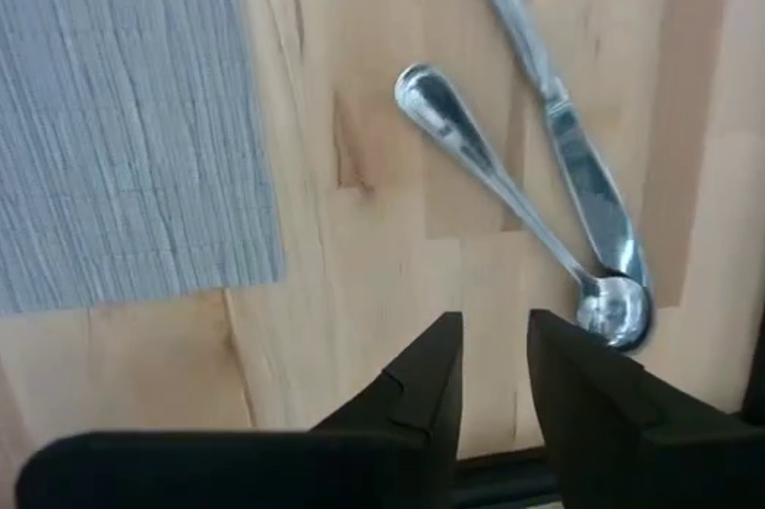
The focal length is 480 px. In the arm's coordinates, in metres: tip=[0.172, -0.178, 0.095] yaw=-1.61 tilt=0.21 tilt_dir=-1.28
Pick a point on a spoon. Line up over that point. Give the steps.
Spoon: at (511, 202)
Going straight down, the gripper lands at: (423, 223)
Error right in the image ≈ 0.039 m
Error up in the image ≈ 0.009 m
Image right, in the arm's axes = (cos(yaw), sin(yaw)) = (cos(-1.61), sin(-1.61)) = (-0.039, -0.999)
Image up, in the arm's axes = (-sin(yaw), cos(yaw)) = (0.999, -0.039)
Move = error right × image right + error up × image up = 0.039 × (-0.039, -0.999) + 0.009 × (0.999, -0.039) = (0.007, -0.039) m
Goal = tip + move = (0.172, -0.178) + (0.007, -0.039) = (0.179, -0.217) m
Length of the move = √(0.007² + (-0.039)²) = 0.040 m
Lined up to begin with (within 0.02 m)? 0.040 ≥ 0.02, so no
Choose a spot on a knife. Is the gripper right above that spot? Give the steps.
Knife: at (563, 122)
Going straight down, the gripper lands at: (423, 223)
Error right in the image ≈ 0.060 m
Error up in the image ≈ 0.043 m
Image right, in the arm's axes = (cos(yaw), sin(yaw)) = (cos(-1.61), sin(-1.61)) = (-0.039, -0.999)
Image up, in the arm's axes = (-sin(yaw), cos(yaw)) = (0.999, -0.039)
Move = error right × image right + error up × image up = 0.060 × (-0.039, -0.999) + 0.043 × (0.999, -0.039) = (0.041, -0.062) m
Goal = tip + move = (0.172, -0.178) + (0.041, -0.062) = (0.213, -0.240) m
Length of the move = √(0.041² + (-0.062)²) = 0.074 m
Lined up (within 0.02 m)? 0.074 ≥ 0.02, so no
